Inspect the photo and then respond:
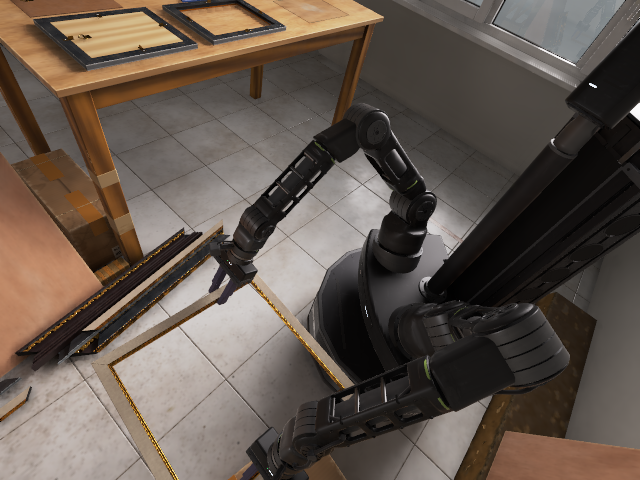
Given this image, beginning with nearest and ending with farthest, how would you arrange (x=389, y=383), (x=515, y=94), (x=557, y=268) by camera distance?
1. (x=389, y=383)
2. (x=557, y=268)
3. (x=515, y=94)

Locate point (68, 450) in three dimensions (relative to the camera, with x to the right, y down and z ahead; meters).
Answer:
(-0.698, 0.584, 0.942)

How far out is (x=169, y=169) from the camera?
5.502 feet

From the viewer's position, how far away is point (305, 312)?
4.439 ft

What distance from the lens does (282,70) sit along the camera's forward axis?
2.542 metres

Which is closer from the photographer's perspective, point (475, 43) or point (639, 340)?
point (639, 340)

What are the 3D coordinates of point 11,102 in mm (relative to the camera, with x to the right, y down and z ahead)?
(-1146, -511, 1260)

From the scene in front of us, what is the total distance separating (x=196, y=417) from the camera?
105.4 cm

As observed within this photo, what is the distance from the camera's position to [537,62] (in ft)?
6.482

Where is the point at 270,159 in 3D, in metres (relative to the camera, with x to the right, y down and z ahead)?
(-0.275, -0.447, 1.884)

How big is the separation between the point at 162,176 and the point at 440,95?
1.916m

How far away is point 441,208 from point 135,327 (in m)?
1.607

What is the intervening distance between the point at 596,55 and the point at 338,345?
6.860 ft

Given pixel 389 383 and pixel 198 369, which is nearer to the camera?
pixel 389 383

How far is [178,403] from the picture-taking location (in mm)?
1067

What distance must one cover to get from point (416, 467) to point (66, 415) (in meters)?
1.080

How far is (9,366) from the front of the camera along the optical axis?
102.2 cm

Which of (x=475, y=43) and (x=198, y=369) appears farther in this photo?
(x=475, y=43)

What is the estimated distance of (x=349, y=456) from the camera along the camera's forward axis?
107.6cm

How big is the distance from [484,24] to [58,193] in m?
2.424

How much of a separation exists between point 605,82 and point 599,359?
126.2 cm

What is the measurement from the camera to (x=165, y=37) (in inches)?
37.38

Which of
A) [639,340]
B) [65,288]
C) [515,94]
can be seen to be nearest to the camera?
[65,288]
